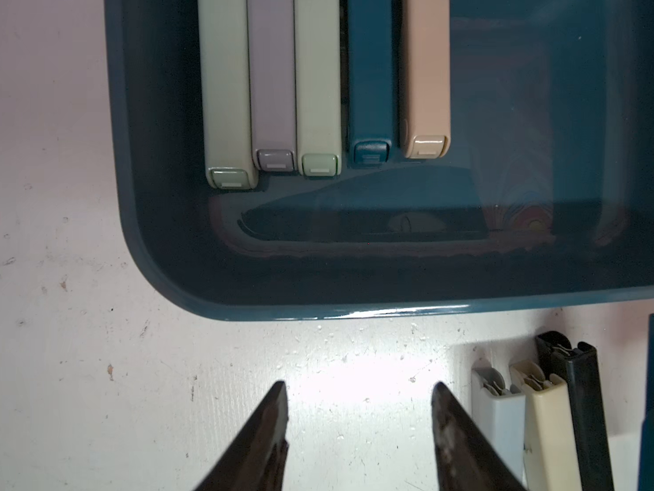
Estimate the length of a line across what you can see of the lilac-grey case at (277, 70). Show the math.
True span ≈ 2.8 cm
Edge pixels: (249, 71), (295, 70)
Span in pixels = √((295 - 249)² + (71 - 70)²) = 46 px
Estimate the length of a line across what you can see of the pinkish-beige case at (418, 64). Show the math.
True span ≈ 3.0 cm
Edge pixels: (402, 65), (449, 64)
Span in pixels = √((449 - 402)² + (65 - 64)²) = 47 px
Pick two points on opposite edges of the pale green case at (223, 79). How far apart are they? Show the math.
True span ≈ 2.8 cm
Edge pixels: (201, 81), (249, 78)
Span in pixels = √((249 - 201)² + (81 - 78)²) = 48 px
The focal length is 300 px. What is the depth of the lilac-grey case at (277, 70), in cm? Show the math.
Distance from the camera = focal length × true span / span in pixels = 300 × 2.8 / 46 = 18.3 cm
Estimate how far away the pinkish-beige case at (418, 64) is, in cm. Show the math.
Distance from the camera = focal length × true span / span in pixels = 300 × 3.0 / 47 = 19.1 cm
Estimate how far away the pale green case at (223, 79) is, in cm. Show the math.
Distance from the camera = focal length × true span / span in pixels = 300 × 2.8 / 48 = 17.5 cm
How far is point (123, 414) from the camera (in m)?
0.20
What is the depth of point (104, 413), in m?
0.20
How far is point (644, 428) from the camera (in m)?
0.21
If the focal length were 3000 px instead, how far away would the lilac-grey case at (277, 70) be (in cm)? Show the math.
Distance from the camera = focal length × true span / span in pixels = 3000 × 2.8 / 46 = 182.6 cm
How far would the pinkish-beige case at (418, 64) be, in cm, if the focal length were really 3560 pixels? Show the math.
Distance from the camera = focal length × true span / span in pixels = 3560 × 3.0 / 47 = 227.2 cm
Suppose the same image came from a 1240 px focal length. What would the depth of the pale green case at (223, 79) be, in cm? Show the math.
Distance from the camera = focal length × true span / span in pixels = 1240 × 2.8 / 48 = 72.3 cm
